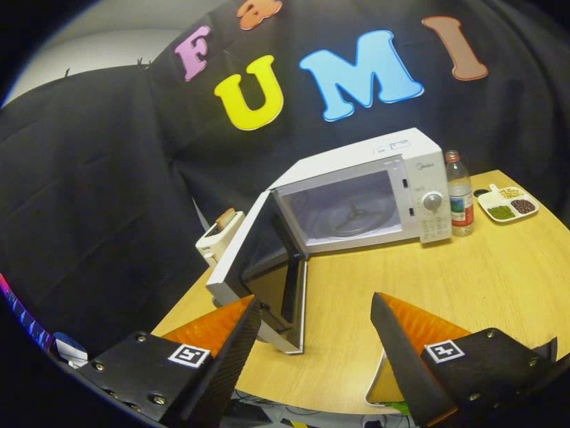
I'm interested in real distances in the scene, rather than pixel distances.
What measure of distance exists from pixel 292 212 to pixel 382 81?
0.55 meters

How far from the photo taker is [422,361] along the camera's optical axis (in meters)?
0.06

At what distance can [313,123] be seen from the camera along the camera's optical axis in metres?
0.74

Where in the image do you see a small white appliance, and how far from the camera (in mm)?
(218,235), 633 mm

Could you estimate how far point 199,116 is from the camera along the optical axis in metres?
0.90

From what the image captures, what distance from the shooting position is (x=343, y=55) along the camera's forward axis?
1.813 feet

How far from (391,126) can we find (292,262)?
56.7cm

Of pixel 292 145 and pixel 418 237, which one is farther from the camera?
pixel 292 145

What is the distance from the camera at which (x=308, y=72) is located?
63.8cm

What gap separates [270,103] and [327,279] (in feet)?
2.33

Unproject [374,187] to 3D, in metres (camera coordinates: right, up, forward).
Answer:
(0.200, 0.069, 0.483)

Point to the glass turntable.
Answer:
[354,218]

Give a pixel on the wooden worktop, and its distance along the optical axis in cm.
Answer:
(489,277), 26.8 cm

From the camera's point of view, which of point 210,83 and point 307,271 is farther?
point 210,83

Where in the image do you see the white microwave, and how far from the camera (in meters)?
(420, 179), 0.366 meters

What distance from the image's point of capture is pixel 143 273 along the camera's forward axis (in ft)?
2.79

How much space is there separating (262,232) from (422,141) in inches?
15.81

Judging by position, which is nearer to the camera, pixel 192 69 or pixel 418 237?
pixel 418 237

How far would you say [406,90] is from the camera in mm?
534

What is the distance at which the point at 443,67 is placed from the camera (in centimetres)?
42.6

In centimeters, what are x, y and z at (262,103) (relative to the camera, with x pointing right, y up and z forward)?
(-9.8, 47.6, 76.7)

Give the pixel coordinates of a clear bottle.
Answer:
(460, 193)
